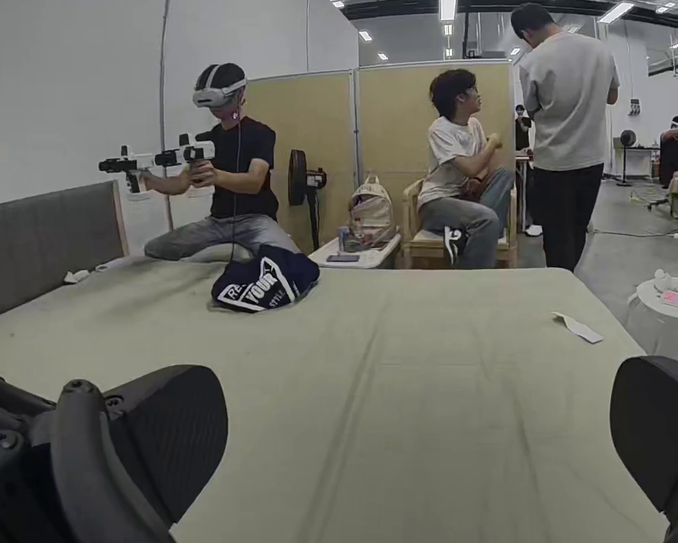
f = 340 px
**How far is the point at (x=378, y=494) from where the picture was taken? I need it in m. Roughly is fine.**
I'd estimate 0.41 m.

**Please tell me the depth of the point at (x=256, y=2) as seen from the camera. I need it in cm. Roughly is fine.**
Estimated at 238 cm.

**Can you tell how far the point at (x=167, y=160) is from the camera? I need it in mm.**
Roughly 1019 mm from the viewpoint.

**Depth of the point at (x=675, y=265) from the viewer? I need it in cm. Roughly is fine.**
172 cm or so.

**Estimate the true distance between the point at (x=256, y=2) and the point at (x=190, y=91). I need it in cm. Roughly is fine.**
126 cm

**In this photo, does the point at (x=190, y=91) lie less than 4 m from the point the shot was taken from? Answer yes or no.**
Yes.

